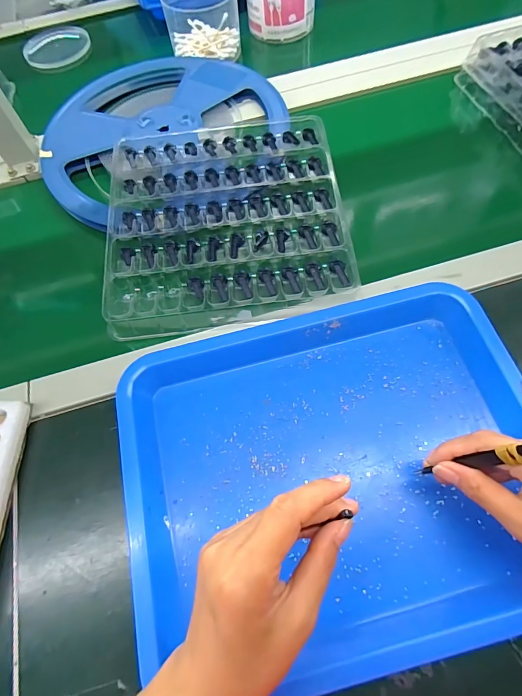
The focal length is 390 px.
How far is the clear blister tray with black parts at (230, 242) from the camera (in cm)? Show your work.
Edges: (104, 272), (351, 237)
True size ≈ 27.8 cm
Size in pixels = √((351 − 104)² + (272 − 237)²) = 249 px
Distance = focal length × true size ÷ size in pixels = 390 × 27.8 ÷ 249 = 43.5 cm
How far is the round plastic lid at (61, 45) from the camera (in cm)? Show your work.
Edges: (23, 57), (91, 40)
True size ≈ 11.7 cm
Size in pixels = √((91 − 23)² + (57 − 40)²) = 70 px
Distance = focal length × true size ÷ size in pixels = 390 × 11.7 ÷ 70 = 65.2 cm
